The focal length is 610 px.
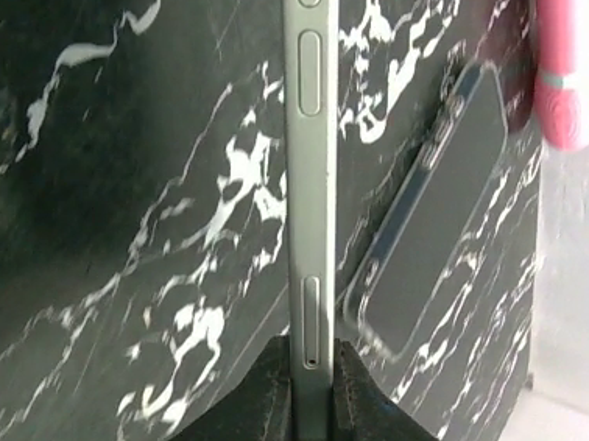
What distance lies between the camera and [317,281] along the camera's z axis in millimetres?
105

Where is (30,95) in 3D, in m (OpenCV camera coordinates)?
(-0.055, -0.026, 0.132)

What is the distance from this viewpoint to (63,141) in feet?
0.462

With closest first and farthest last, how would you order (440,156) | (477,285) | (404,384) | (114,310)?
1. (114,310)
2. (440,156)
3. (404,384)
4. (477,285)

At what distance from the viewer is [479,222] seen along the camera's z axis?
1.322 ft

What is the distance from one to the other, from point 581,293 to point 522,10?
33.3 cm

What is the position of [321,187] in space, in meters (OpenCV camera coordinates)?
(0.004, -0.005, 0.099)

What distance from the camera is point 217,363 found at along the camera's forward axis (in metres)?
0.208

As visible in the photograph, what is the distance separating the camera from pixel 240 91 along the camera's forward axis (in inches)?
7.25

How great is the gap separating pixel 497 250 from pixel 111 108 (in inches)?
14.60

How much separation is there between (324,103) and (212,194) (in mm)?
94

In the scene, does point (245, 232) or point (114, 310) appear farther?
point (245, 232)

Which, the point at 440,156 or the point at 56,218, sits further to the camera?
the point at 440,156

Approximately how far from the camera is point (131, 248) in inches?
6.49

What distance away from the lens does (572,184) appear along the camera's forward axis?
1.617 feet

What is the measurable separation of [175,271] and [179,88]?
2.06 inches

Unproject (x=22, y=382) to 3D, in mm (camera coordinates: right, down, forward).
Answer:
(-66, 39, 147)

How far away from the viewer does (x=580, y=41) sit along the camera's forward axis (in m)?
0.360

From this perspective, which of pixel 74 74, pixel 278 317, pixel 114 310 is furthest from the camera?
pixel 278 317

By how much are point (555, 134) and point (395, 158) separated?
0.196 meters

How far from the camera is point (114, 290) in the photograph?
0.164 meters

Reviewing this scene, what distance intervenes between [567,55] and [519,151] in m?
0.082

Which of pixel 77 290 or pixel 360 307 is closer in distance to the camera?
pixel 77 290
